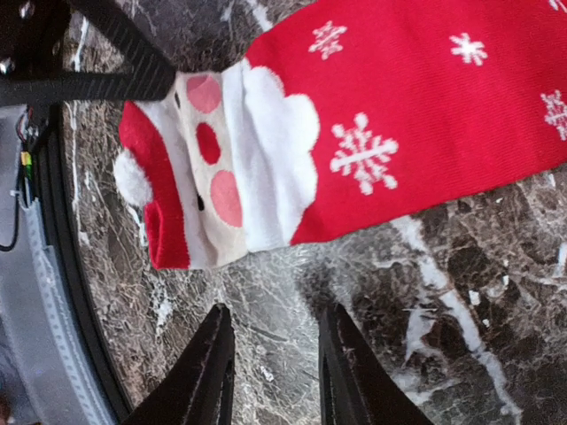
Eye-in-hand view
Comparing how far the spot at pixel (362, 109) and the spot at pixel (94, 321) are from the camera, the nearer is the spot at pixel (362, 109).
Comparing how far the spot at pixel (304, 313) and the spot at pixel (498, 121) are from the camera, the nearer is the spot at pixel (498, 121).
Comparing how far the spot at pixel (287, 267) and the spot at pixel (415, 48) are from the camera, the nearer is the spot at pixel (415, 48).
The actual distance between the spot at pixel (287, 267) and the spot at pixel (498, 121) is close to 8.7 cm.
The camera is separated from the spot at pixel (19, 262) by 28.8 cm.
